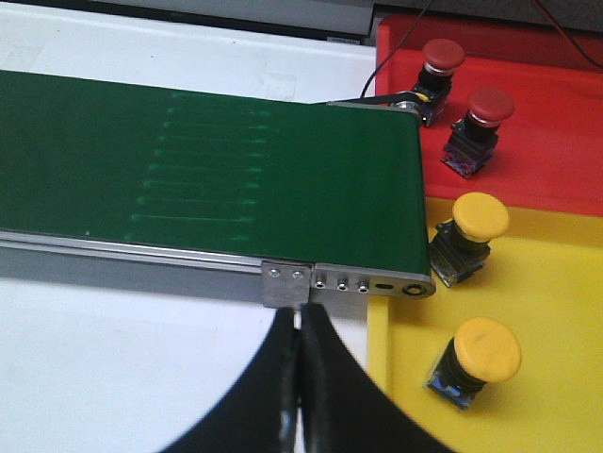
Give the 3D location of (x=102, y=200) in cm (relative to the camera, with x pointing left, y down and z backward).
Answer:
(13.3, -1.0, -31.6)

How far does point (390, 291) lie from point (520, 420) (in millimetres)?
125

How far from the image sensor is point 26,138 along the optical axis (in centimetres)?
34.3

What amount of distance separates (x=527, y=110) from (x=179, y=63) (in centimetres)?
37.4

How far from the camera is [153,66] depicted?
50.4 centimetres

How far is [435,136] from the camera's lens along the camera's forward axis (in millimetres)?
463

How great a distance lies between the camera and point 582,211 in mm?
381

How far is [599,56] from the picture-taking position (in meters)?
0.51

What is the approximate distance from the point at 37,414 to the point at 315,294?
0.670ft

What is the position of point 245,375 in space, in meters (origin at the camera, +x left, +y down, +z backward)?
(0.009, 0.028, -0.082)

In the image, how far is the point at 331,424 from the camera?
67 mm

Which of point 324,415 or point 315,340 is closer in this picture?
point 324,415

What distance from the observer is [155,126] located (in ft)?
1.17

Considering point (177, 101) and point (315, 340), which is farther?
point (177, 101)

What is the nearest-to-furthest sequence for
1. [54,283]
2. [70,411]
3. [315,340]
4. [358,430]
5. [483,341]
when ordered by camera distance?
[358,430], [315,340], [483,341], [70,411], [54,283]

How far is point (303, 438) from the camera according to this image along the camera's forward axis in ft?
0.32

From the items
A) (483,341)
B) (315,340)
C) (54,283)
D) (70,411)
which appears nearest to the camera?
(315,340)

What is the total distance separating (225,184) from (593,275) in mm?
306

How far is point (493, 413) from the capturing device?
0.32 meters

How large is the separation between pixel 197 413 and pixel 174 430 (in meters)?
0.02

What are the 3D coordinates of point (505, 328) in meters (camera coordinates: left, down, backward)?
(-0.122, 0.067, -0.276)

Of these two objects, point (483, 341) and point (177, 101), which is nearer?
point (483, 341)

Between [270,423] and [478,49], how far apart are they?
548 mm
